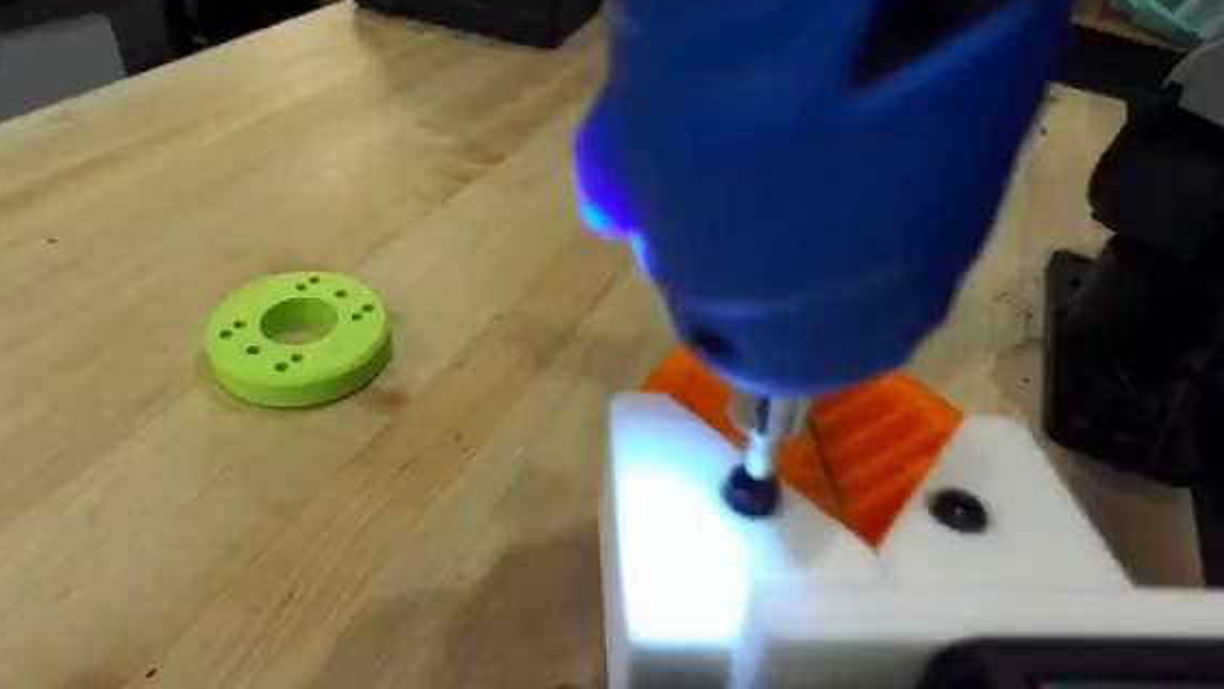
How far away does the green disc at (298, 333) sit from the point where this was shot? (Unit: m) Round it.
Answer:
I'd say 0.42 metres.
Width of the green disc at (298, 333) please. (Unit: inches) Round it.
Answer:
Around 3 inches across.
